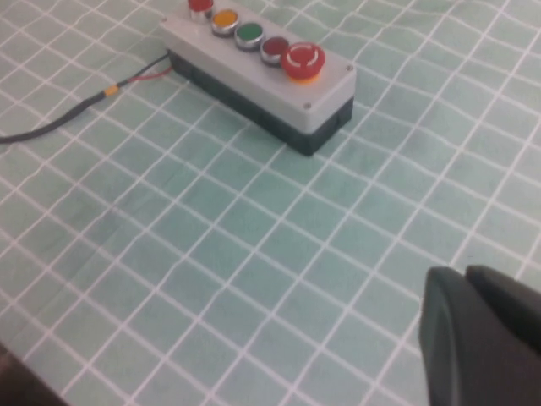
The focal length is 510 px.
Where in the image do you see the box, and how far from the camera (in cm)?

(x=261, y=71), 47.2 cm

